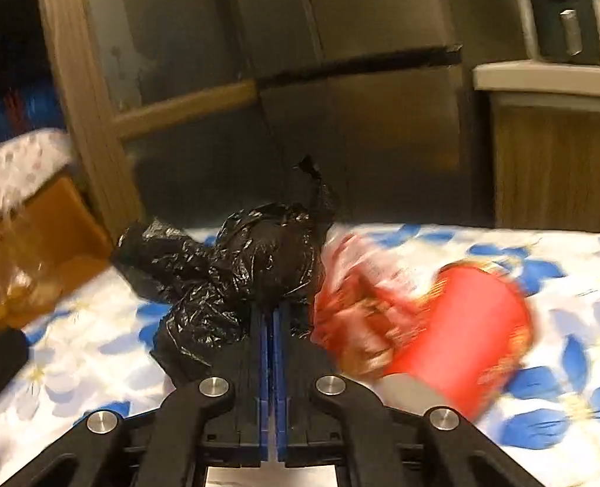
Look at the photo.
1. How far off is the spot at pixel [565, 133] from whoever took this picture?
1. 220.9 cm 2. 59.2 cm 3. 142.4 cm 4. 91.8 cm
2.
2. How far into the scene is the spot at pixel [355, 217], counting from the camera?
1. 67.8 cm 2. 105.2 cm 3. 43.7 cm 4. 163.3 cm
2.
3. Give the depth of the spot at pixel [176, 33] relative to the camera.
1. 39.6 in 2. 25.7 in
1.
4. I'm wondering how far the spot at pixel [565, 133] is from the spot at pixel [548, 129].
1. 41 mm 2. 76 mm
1.
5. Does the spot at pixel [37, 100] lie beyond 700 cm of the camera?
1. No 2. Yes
1.
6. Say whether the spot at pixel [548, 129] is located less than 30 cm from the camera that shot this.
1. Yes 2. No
2.
